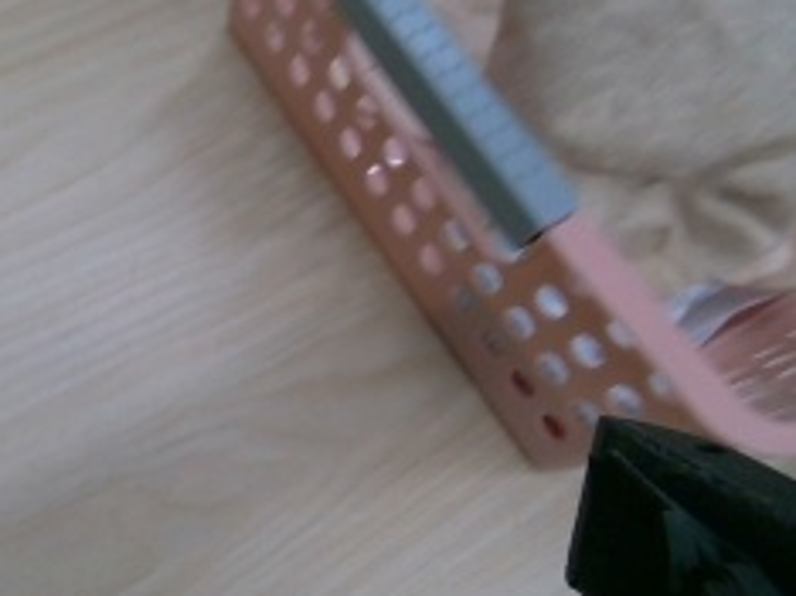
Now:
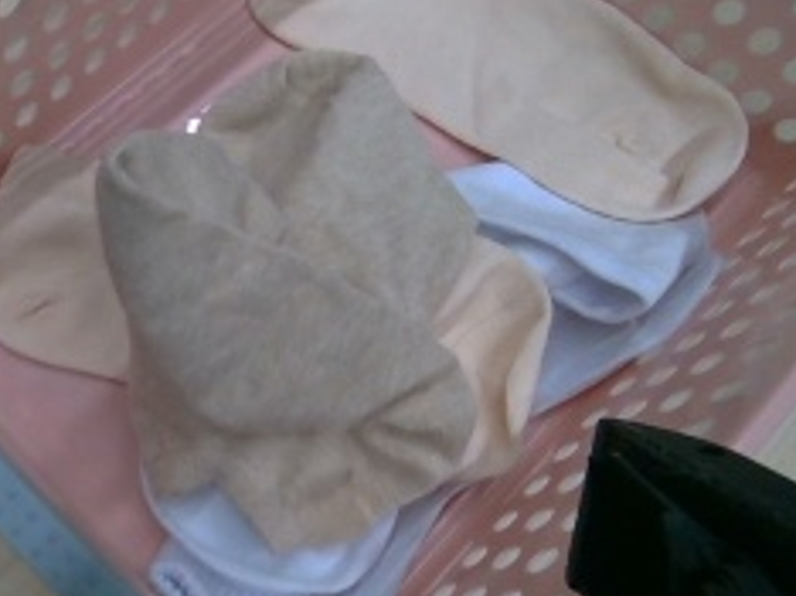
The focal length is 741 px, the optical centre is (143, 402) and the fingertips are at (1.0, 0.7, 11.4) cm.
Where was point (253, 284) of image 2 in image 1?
[654, 3]
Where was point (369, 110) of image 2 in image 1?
out of view
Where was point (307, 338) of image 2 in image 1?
[682, 75]
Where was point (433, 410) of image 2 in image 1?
[778, 175]
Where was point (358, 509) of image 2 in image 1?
[664, 276]
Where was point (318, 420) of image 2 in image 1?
[668, 156]
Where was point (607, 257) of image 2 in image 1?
out of view
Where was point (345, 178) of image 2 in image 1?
out of view
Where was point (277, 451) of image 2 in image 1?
[608, 196]
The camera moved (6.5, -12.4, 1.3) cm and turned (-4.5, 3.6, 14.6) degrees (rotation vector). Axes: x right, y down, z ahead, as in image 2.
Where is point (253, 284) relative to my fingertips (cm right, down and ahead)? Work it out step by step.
Match in image 1: (654, 3)
Lens distortion: small
Corrected for the turn = (654, 3) rotated by (4.5, -3.6, -14.6) degrees = (489, -173)
Shift in y = -173 - 284 = -457 px
Pixels from centre = -173 - 402 = -575 px
Depth = (focal length · move down - pixels from centre · move ahead) / shift = (741 · (-12.4) - (-575) · 1.3) / (-457) = (-9188.4 - (-747.5)) / (-457) = -8440.9 / (-457) = 18.5 cm
Right of the camera = (x - centre x) · depth / focal length = (253 - 143) · 18.5 / 741 = 2.7 cm
Down from the camera = (y - centre y) · depth / focal length = (284 - 402) · 18.5 / 741 = -2.9 cm
From the fingertips = (right, down, depth) - fingertips = (2.7, -2.9, 18.5) - (1.0, 0.7, 11.4) = (1.7, -3.6, 7.1) cm
Is that point where the fingertips would close? no
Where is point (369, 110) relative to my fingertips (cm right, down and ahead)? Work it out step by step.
Match in image 1: out of view, so can't triangulate
Estimated depth ≈ 22.3 cm
Right of the camera = (x - centre x) · depth / focal length = (369 - 143) · 22.3 / 741 = 6.8 cm
Down from the camera = (y - centre y) · depth / focal length = (110 - 402) · 22.3 / 741 = -8.8 cm
From the fingertips = (right, down, depth) - fingertips = (6.8, -8.8, 22.3) - (1.0, 0.7, 11.4) = (5.8, -9.5, 10.9) cm
Is that point where the fingertips would close? no
